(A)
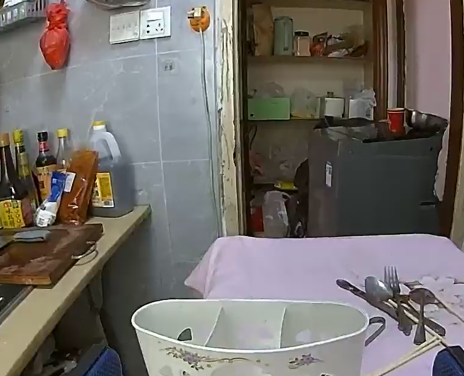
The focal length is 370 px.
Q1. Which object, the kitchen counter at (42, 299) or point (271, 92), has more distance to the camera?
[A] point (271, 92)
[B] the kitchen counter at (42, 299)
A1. A

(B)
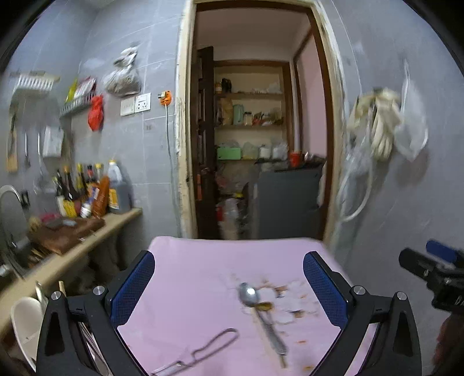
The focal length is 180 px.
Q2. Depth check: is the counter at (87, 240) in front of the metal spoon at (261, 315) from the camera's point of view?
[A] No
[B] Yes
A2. A

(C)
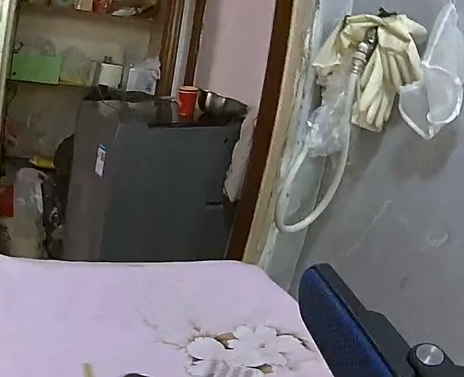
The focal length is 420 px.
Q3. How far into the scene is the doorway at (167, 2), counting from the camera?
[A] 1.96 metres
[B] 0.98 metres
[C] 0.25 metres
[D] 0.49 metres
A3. A

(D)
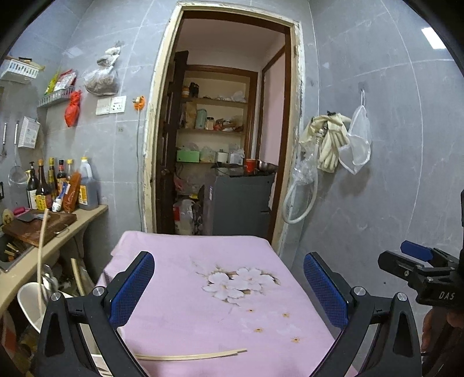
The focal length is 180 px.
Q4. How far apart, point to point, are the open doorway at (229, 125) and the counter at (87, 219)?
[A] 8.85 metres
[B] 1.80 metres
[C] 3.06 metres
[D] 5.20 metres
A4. B

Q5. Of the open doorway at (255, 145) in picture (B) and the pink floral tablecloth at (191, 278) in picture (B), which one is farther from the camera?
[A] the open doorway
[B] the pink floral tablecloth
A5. A

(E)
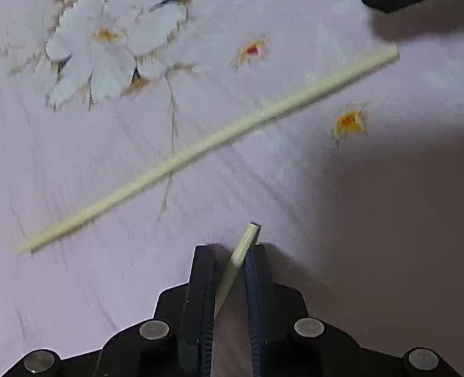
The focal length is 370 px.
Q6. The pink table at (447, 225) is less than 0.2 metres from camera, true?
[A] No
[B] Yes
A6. B

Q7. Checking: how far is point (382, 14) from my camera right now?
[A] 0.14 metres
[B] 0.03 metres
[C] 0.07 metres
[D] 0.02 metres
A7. A

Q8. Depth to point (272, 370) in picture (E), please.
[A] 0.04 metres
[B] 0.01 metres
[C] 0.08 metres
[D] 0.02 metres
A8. C

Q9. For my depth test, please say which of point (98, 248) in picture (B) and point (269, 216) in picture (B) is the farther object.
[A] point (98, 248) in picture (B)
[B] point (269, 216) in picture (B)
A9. B

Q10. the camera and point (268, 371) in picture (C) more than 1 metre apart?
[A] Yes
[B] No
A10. B

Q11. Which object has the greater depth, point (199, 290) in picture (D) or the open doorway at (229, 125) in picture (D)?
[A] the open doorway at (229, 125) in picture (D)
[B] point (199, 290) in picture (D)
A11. A

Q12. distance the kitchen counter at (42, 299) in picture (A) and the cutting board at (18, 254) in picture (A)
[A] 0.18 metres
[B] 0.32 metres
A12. A

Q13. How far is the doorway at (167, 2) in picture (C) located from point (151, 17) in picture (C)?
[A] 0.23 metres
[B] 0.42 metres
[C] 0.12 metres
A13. C

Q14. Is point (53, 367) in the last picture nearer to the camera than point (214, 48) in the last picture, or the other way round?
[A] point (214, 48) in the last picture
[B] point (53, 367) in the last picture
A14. B

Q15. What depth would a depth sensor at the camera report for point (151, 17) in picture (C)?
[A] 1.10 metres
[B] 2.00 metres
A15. B

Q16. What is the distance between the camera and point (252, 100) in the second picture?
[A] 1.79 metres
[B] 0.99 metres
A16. A

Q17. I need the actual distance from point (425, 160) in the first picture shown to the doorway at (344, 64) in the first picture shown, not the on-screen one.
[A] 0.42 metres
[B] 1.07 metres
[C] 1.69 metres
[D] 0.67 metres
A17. B

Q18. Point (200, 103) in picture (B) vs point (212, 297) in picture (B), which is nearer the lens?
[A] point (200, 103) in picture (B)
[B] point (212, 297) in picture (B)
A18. B

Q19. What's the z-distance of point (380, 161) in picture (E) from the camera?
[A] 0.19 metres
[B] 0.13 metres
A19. B

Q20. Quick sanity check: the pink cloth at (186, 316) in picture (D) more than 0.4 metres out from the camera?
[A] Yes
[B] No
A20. B

